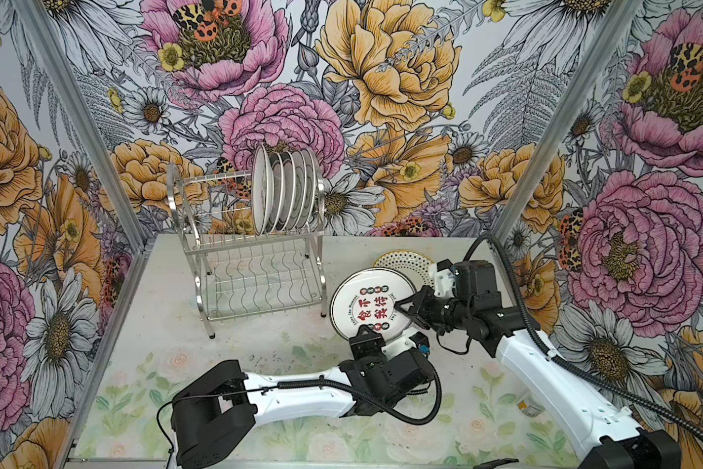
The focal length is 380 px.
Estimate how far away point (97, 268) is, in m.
1.034
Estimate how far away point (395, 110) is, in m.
0.951
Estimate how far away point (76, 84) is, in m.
0.888
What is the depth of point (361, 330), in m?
0.807
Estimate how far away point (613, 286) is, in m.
0.814
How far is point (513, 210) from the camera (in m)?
1.163
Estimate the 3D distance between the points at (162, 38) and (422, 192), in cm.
79.4
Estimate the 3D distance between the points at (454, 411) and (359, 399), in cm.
43.3
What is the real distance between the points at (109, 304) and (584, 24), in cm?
136.2
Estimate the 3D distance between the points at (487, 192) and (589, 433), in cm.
86.5
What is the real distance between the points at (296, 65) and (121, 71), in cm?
41.0
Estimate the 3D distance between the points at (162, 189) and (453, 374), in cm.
96.8
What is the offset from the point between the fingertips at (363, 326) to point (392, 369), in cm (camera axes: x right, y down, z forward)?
1.6, 4.2, -20.4
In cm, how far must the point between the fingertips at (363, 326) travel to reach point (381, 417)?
23.0
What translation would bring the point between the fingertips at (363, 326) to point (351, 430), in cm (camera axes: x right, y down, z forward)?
-2.3, 23.9, 2.7
